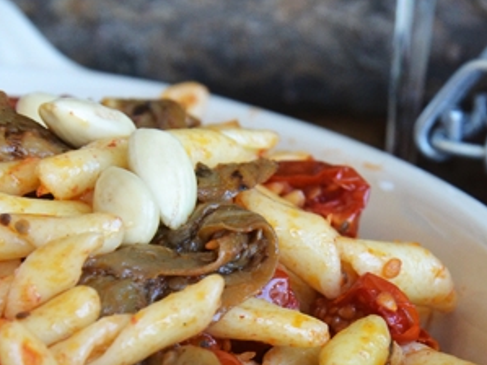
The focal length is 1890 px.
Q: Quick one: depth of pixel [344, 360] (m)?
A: 0.39 m
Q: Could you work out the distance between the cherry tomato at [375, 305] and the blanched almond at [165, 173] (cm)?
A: 6 cm
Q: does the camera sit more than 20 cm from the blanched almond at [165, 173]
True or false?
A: true
